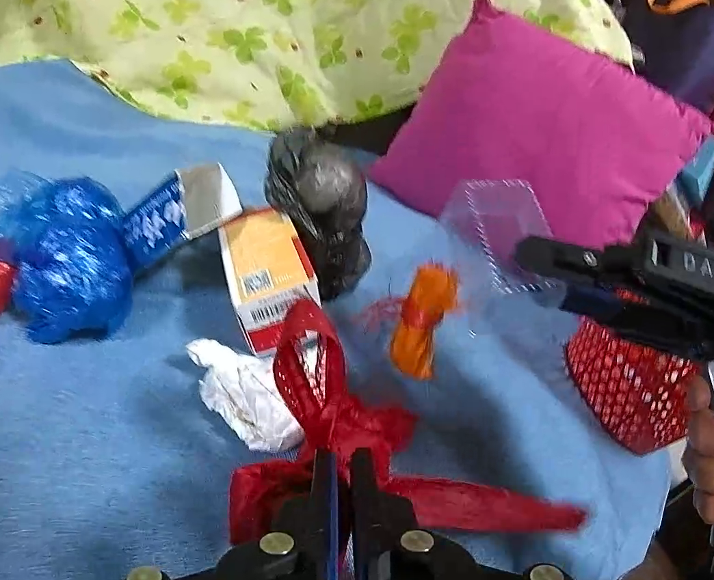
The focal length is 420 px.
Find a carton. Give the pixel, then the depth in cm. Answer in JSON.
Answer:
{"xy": [269, 281], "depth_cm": 21.7}

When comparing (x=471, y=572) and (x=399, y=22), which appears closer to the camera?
(x=471, y=572)

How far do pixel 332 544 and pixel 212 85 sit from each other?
0.853 m

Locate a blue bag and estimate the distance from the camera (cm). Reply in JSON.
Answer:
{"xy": [74, 267], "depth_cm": 18.0}

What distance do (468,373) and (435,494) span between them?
18.0cm

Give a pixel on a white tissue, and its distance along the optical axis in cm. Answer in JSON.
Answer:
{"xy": [248, 393], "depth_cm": 18.5}

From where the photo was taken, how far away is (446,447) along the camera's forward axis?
234 mm

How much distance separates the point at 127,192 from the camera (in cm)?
34.6

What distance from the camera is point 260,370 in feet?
0.647

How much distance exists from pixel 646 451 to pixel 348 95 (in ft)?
2.831

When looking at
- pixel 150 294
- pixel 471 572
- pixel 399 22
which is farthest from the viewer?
pixel 399 22

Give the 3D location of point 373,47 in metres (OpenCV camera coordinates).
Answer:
(0.041, -0.521, 0.789)

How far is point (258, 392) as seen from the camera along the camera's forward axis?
185mm

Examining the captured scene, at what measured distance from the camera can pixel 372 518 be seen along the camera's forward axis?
0.262 feet

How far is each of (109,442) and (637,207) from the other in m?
0.585

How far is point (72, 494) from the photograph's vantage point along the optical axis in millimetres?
130

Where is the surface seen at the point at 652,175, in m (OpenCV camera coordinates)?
(0.375, -0.162, 0.427)

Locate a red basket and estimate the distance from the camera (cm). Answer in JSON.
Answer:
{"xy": [631, 393], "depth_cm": 31.8}

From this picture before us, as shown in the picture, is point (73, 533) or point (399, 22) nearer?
point (73, 533)

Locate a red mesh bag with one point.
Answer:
[330, 424]

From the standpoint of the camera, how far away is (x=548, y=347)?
41.7 cm

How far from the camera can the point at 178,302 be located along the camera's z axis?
25.2 centimetres

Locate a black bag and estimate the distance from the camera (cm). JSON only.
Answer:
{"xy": [320, 205], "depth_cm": 25.0}
